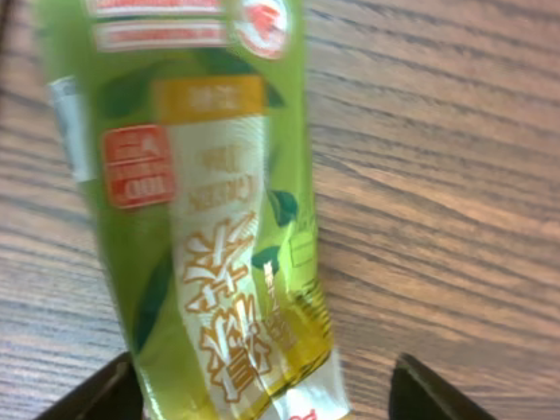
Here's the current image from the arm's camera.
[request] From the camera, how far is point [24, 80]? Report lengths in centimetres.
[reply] 12.3 centimetres
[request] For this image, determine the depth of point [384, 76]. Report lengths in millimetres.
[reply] 143 millimetres
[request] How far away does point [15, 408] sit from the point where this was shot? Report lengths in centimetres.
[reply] 14.8 centimetres
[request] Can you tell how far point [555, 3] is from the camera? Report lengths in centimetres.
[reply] 14.8 centimetres
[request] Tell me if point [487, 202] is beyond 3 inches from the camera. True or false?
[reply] True
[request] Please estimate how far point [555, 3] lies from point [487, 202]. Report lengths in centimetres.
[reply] 6.9 centimetres
